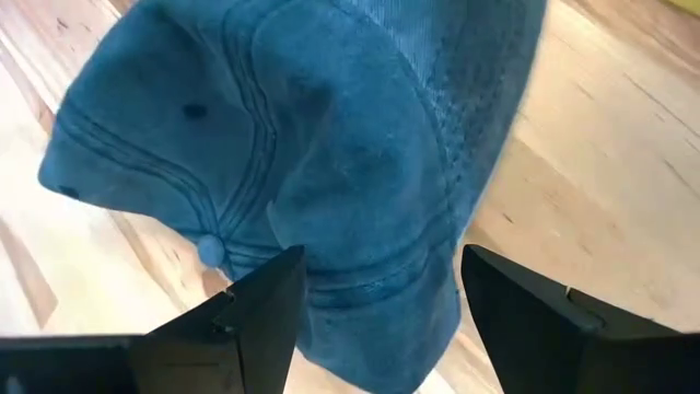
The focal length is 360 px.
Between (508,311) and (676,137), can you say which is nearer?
(508,311)

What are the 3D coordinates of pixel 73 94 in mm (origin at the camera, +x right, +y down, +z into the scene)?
(-104, -38, 128)

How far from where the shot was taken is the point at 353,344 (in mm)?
114

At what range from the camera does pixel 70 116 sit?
0.435ft

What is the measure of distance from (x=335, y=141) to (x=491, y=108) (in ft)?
0.20

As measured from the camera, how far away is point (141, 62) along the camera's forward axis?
12.4cm

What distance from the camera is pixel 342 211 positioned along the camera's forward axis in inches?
4.25

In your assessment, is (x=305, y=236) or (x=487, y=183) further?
(x=487, y=183)

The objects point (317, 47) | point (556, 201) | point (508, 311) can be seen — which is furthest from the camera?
point (556, 201)

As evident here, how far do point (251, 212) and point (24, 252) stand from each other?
229 millimetres

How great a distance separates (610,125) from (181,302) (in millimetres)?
222

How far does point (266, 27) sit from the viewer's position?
4.19 inches

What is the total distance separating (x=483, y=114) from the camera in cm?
12.7

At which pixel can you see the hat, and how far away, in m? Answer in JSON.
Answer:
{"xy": [327, 142], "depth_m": 0.107}

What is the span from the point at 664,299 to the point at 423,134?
98mm

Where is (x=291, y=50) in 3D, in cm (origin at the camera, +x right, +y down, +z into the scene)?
(-2.0, -4.4, 10.6)

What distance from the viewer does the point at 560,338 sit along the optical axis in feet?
0.21

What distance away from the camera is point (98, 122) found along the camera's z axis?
0.14 meters
